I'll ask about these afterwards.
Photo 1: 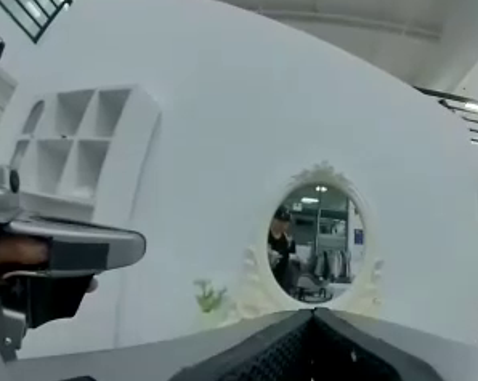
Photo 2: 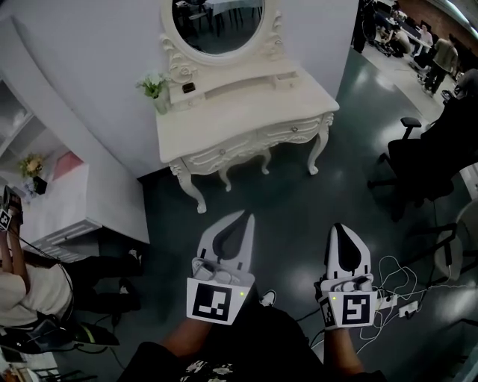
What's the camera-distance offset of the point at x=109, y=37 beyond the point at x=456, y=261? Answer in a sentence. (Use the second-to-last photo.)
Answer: The point at x=109, y=37 sits 92.4 cm further back.
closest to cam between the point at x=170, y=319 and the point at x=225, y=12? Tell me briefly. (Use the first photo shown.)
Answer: Looks like the point at x=170, y=319.
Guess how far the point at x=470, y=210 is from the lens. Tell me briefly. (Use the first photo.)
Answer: About 86.9 cm.
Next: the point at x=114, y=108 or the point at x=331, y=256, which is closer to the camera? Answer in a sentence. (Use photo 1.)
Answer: That's the point at x=331, y=256.
